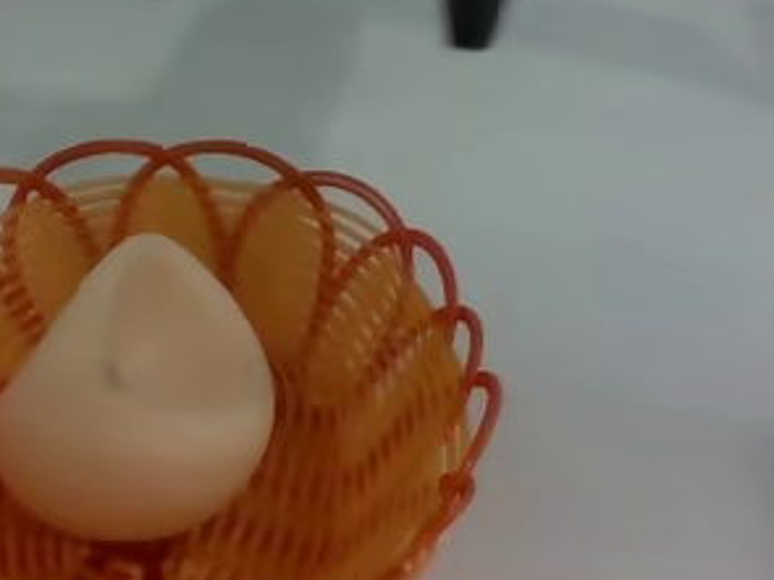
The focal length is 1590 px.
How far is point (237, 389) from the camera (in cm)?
32.7
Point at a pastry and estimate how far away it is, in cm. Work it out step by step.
Pixel: (137, 392)
Edges: (45, 335), (246, 483)
Apparent size = √((246 − 45)² + (483 − 335)²) = 250 px
Real size ≈ 5.0 cm
Depth = focal length × real size / apparent size = 1590 × 5.0 / 250 = 31.8 cm
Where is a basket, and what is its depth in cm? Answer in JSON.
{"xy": [334, 297], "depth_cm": 39.4}
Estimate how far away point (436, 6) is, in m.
0.64
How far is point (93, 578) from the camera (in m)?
0.31
